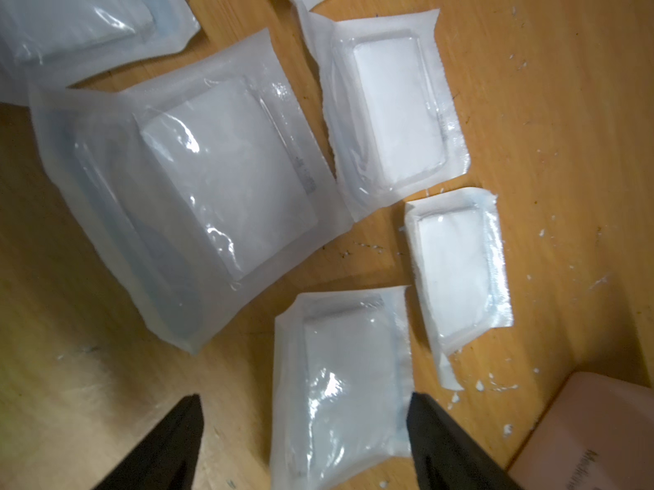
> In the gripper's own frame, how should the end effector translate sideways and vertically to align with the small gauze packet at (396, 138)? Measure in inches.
Right: 2.3 inches and up: 2.7 inches
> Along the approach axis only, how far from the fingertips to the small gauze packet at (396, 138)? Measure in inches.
About 4.6 inches
